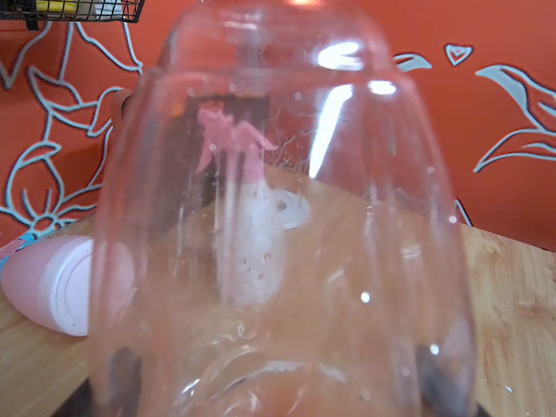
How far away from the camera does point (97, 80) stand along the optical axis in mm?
484

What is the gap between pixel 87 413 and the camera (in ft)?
0.25

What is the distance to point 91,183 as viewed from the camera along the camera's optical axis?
528 millimetres

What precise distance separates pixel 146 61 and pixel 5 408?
0.47 metres

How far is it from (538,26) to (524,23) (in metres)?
0.02

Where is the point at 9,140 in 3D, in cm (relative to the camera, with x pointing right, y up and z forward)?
(-34.4, 8.3, 41.4)

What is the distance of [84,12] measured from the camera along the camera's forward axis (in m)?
0.32

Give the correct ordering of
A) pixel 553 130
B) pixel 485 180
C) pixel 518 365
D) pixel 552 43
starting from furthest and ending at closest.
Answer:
pixel 485 180, pixel 553 130, pixel 552 43, pixel 518 365

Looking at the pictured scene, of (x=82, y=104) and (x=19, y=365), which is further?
(x=82, y=104)

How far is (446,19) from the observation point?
0.52 meters

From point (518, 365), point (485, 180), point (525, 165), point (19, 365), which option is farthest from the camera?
point (485, 180)

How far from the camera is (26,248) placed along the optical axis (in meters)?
0.33

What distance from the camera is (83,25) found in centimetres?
44.3

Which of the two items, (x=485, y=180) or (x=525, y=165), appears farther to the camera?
(x=485, y=180)

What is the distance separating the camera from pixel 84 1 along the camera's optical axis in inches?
11.74

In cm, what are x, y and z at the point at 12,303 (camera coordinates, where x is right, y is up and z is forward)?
(-25.9, -8.5, 32.7)

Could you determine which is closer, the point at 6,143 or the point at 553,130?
the point at 6,143

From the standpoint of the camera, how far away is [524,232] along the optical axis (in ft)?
1.94

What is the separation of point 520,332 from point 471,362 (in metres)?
0.09

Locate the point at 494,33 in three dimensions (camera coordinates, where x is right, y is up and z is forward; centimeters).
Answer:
(34.6, 26.2, 49.8)

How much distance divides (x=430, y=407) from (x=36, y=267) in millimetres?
332

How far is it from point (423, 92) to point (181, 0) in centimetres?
47.1

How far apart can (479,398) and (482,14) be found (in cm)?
51.0
